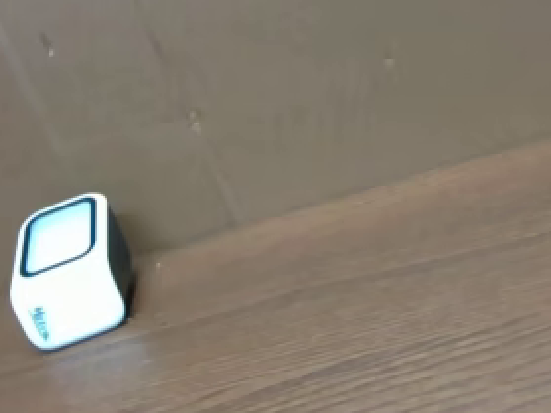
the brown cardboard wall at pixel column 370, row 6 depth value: 56.3 cm
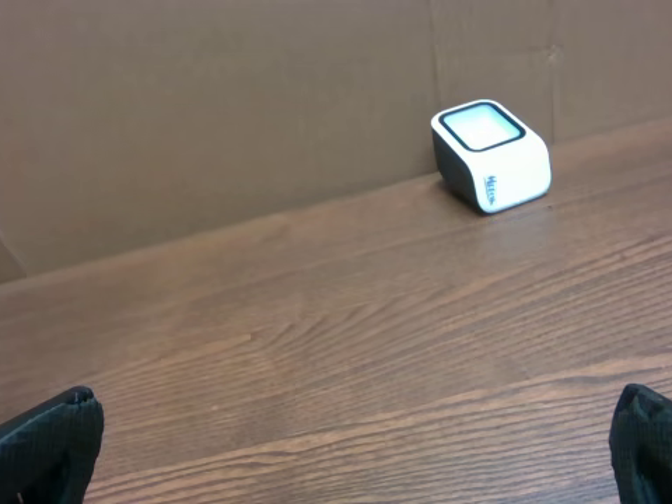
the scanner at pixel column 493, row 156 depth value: 46.4 cm
